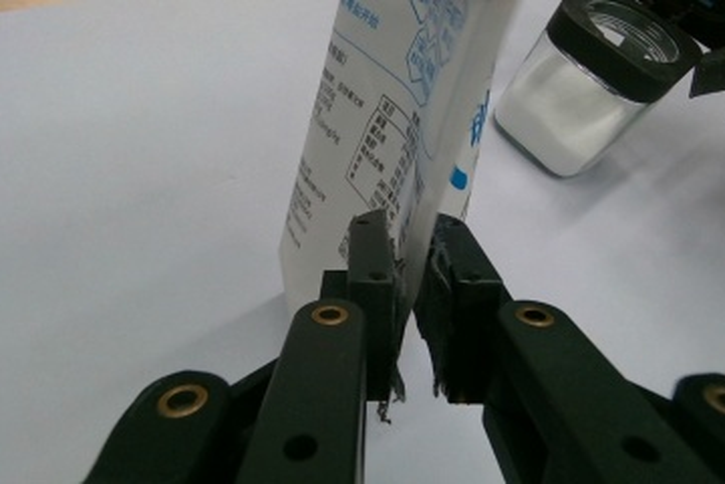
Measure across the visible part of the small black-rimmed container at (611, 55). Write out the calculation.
Real size ≈ 6.9 cm
Edges: (544, 32), (633, 120)
Apparent size = √((633 − 544)² + (120 − 32)²) = 125 px
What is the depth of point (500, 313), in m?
0.075
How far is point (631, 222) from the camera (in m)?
0.276
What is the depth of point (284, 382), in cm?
5.9
